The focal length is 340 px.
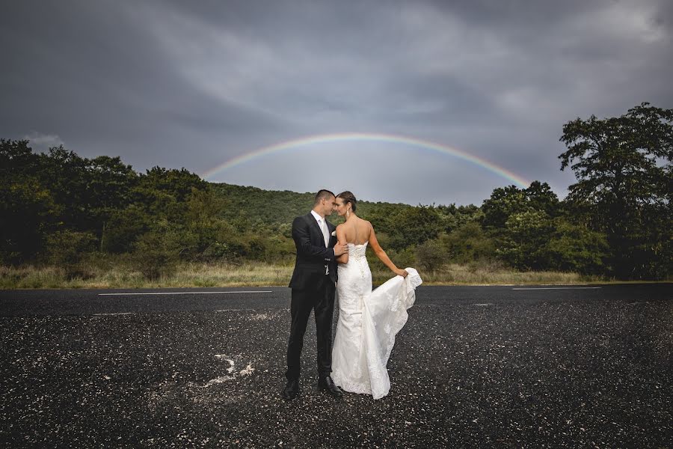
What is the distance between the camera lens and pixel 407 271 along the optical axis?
15.2 feet

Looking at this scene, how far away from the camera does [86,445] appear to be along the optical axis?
292 cm

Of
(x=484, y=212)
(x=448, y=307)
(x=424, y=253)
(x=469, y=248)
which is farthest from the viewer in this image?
(x=484, y=212)

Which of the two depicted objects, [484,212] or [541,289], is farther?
[484,212]

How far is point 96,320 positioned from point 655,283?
2399 cm

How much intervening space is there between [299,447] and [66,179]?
3284 centimetres

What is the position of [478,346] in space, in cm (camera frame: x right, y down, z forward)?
(251, 214, 603)

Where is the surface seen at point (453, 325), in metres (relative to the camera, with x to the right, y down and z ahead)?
(2.55, 2.19, 7.46)

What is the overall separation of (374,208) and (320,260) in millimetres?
39254

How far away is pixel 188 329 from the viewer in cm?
671

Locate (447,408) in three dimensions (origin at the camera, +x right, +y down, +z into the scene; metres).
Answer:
(1.20, 1.99, 3.70)

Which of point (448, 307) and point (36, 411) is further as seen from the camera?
point (448, 307)

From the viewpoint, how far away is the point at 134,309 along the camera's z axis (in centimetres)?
838

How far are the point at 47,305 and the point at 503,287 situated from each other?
50.0ft

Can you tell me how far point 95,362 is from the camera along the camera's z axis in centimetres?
495

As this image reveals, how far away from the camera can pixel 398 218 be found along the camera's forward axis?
25.2m

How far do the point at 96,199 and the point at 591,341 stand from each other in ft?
108

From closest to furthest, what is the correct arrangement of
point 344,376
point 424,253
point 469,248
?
point 344,376 < point 424,253 < point 469,248

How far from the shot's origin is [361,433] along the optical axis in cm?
318

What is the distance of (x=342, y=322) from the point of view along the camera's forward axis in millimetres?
4223

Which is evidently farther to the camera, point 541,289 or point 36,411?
point 541,289

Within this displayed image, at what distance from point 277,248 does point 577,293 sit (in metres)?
18.3

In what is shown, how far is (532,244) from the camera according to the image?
72.4 ft
